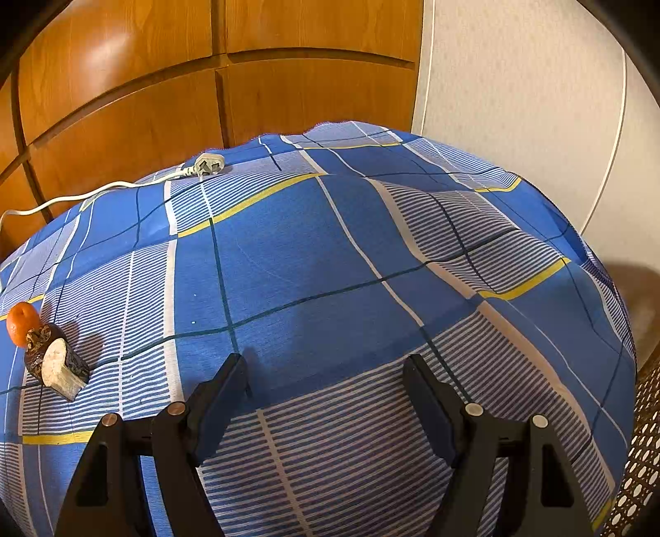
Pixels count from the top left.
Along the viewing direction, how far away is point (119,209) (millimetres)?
207 mm
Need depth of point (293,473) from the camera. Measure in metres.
0.083 m
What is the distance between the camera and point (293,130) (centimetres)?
38.2 cm
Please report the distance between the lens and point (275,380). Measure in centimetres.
11.3 cm
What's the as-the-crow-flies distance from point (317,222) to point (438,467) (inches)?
6.8 in
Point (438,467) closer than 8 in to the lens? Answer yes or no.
yes
